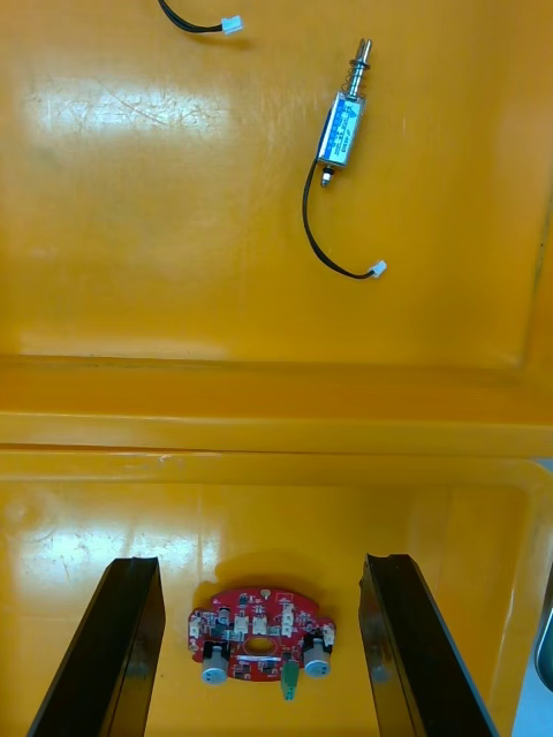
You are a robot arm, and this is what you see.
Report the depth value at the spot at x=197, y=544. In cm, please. Close to 27.2 centimeters.
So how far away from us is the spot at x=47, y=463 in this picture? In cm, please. Maybe 18.9 centimeters.
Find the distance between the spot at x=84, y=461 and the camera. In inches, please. The spot at x=84, y=461 sits about 7.4 inches away.
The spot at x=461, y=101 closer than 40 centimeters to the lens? Yes
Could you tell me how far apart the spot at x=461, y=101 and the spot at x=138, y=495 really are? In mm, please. I get 266 millimeters.
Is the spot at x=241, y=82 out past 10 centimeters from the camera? Yes
